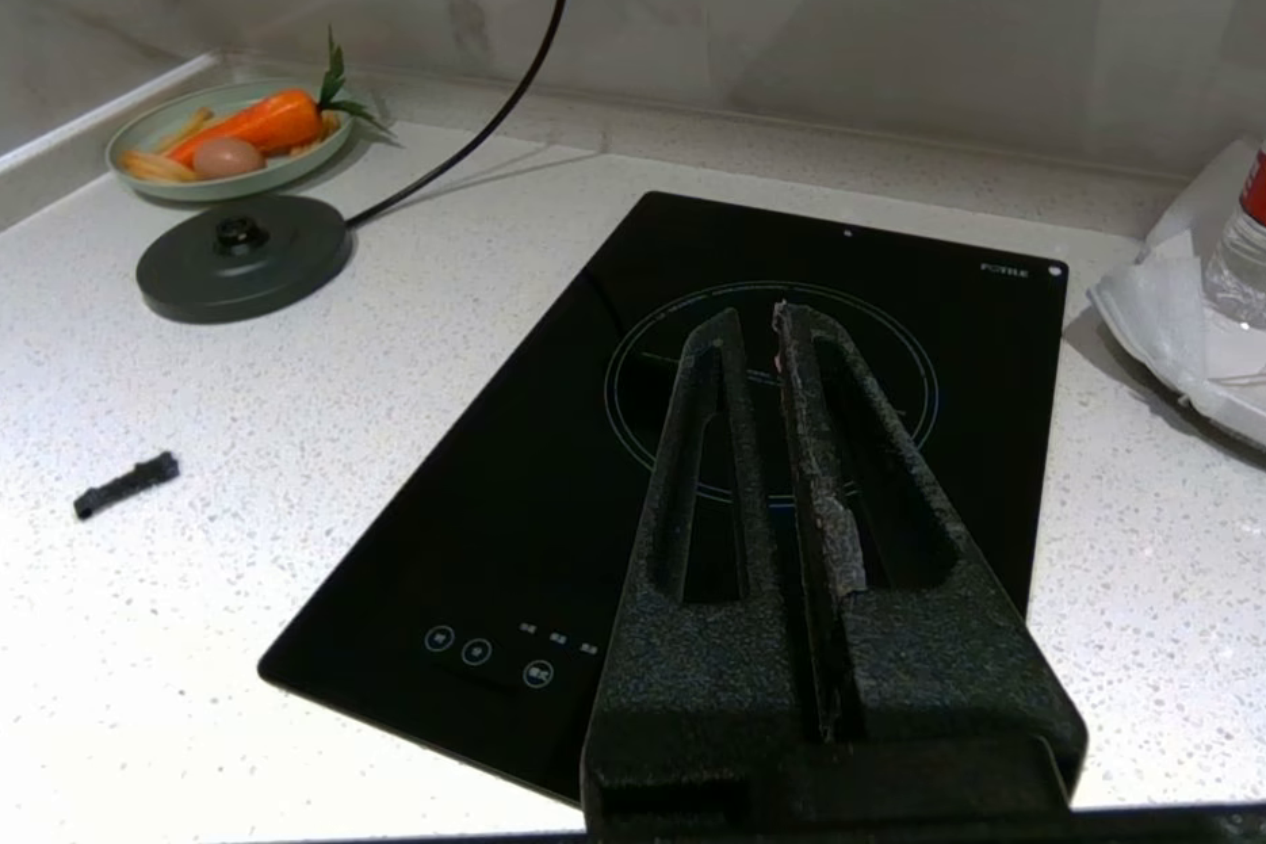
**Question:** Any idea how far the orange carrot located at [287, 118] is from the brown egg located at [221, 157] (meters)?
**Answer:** around 0.063 m

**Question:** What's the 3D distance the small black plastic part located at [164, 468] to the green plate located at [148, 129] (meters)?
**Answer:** around 0.417 m

